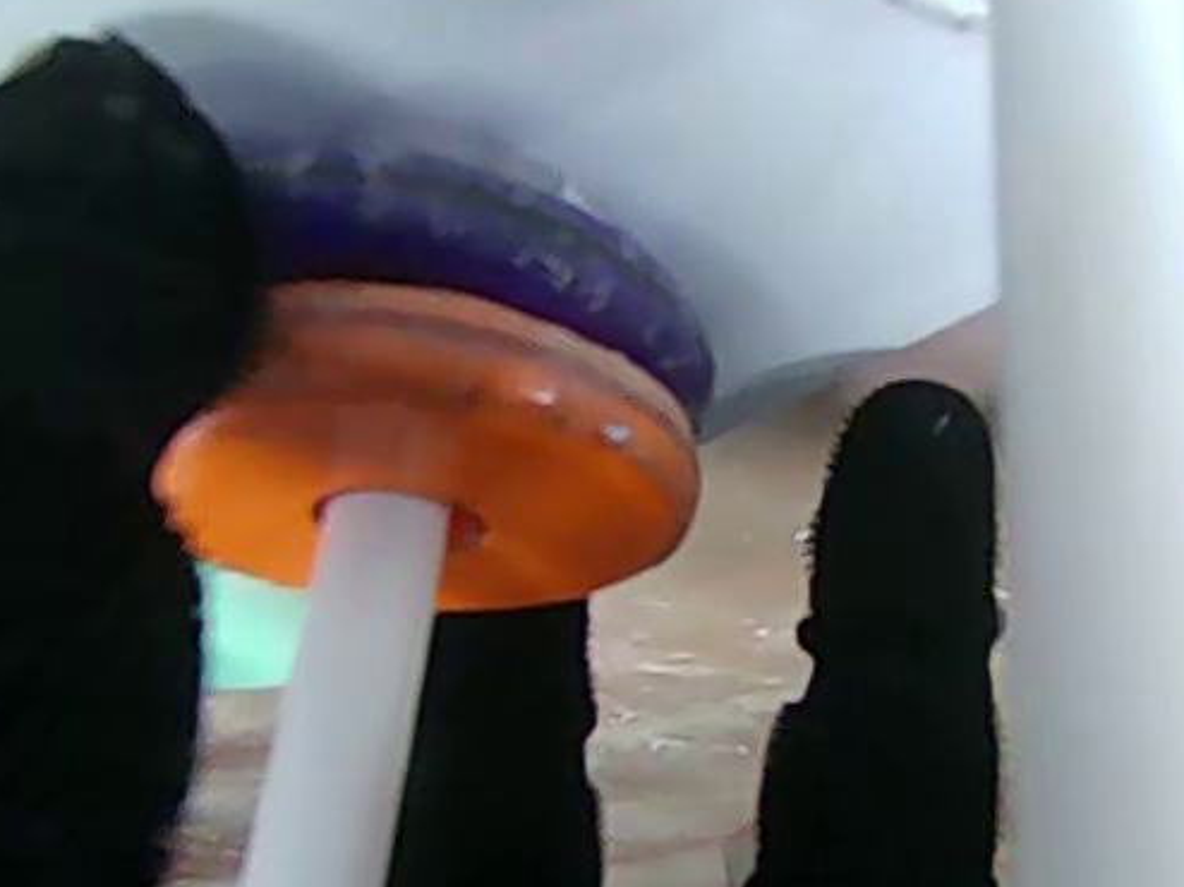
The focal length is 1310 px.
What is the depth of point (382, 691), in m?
0.114
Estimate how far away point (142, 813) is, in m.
0.066
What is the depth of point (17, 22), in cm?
11.0
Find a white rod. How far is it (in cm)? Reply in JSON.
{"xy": [353, 689], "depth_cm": 11.3}
